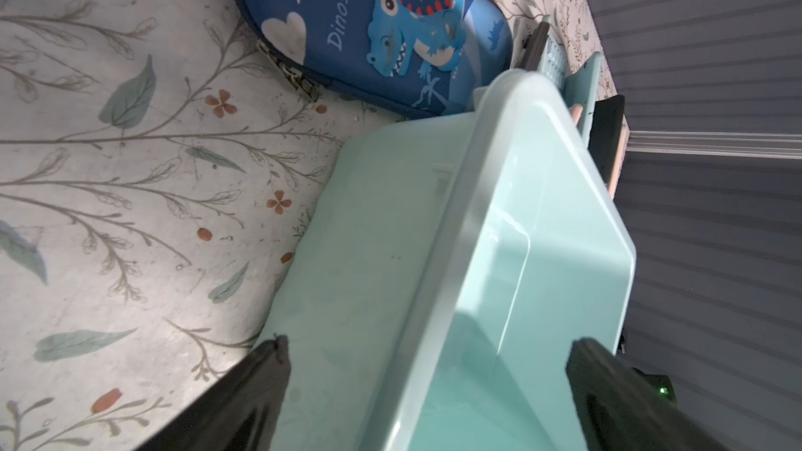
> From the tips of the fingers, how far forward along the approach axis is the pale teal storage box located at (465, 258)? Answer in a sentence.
Moving straight along its axis, the tool tip reaches the level of the pale teal storage box after 1.3 centimetres.
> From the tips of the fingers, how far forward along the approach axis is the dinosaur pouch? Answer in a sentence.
Moving straight along its axis, the tool tip reaches the level of the dinosaur pouch after 14.0 centimetres.
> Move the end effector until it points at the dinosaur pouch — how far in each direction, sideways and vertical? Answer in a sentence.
Lining up the fingers on the dinosaur pouch means moving them 3.9 centimetres left and 9.6 centimetres up.
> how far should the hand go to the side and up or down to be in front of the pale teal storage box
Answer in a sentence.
Before approaching the pale teal storage box, the arm must first move 1.3 centimetres right and 2.5 centimetres up.
